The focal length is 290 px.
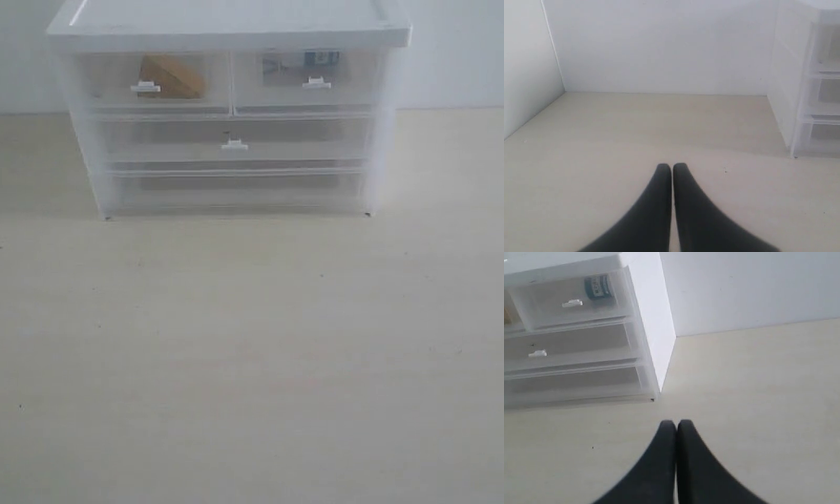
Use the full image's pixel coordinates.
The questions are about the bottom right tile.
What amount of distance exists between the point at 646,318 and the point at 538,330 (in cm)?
17.0

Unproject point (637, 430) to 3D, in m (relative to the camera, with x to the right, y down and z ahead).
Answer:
(-0.051, 0.077, 0.443)

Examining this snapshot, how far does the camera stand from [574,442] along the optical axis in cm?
44.9

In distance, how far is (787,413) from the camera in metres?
0.41

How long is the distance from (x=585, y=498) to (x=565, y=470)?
0.06m

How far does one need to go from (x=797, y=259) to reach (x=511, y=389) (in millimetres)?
598

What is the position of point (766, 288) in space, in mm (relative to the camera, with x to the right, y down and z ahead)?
(199, -190, 616)

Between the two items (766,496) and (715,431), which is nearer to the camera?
(766,496)

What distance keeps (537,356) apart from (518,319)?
67 mm

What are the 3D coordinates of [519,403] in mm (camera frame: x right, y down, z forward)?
(-282, 47, 565)

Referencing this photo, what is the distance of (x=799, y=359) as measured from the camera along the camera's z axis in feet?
1.72

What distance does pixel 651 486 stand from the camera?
74 millimetres

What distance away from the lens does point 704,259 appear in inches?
23.63

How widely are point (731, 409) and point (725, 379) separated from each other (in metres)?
0.09

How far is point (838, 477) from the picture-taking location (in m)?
0.32

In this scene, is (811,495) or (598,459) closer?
(811,495)

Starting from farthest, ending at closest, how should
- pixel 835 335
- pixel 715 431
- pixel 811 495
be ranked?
pixel 835 335
pixel 715 431
pixel 811 495

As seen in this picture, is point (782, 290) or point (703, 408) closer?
point (703, 408)

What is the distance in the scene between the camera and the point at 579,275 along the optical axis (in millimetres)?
403

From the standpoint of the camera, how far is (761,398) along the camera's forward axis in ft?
1.48

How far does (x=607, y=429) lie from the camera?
1.508 ft

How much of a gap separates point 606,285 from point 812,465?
13.66 inches

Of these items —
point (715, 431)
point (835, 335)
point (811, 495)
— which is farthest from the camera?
point (835, 335)
